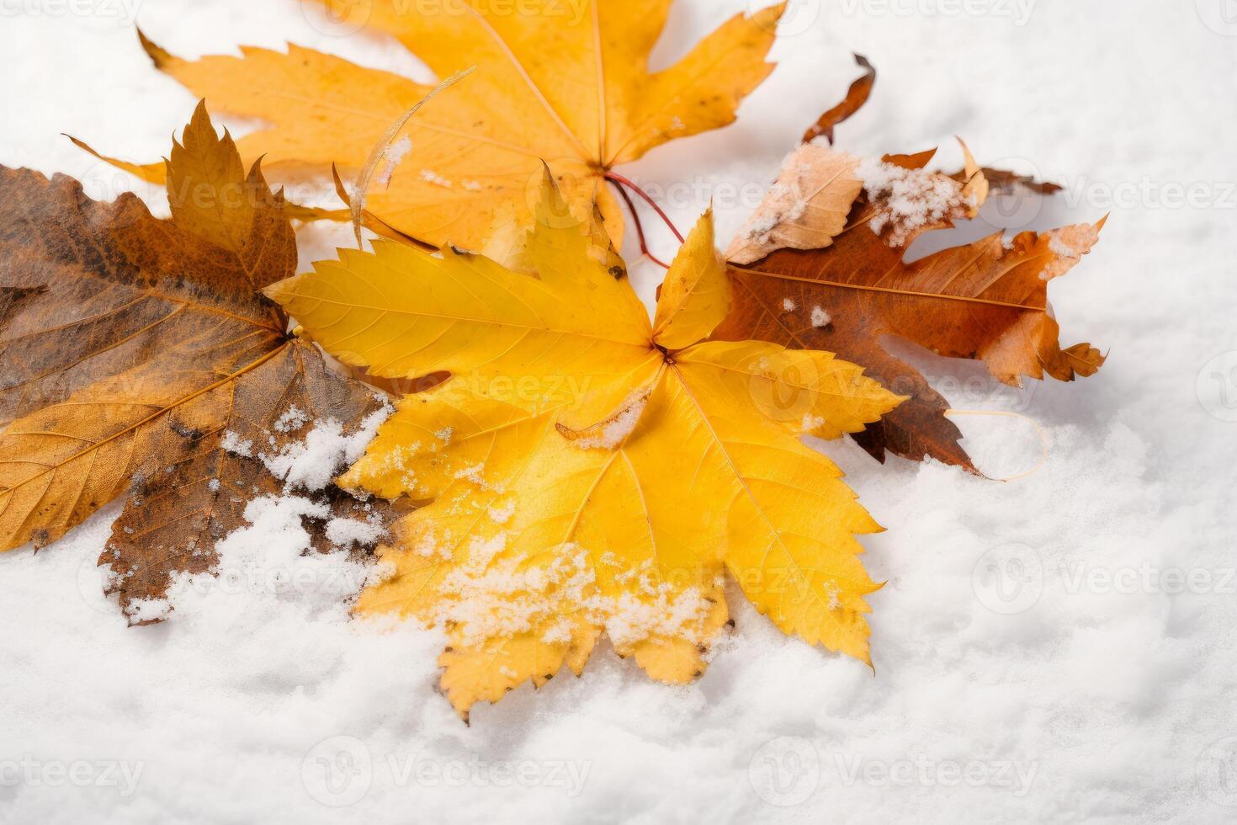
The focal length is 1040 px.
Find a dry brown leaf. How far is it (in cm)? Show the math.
Position in the image: (912, 293)
Opposite edges: (737, 260), (1101, 356)
Size in pixels = √((1101 - 737)² + (356 - 260)²) = 376 px
Real size ≈ 7.8 cm
Distance = focal length · real size / size in pixels = 1040 · 7.8 / 376 = 21.6 cm
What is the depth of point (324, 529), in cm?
22.0
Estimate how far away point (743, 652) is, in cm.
22.2
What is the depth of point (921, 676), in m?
0.221
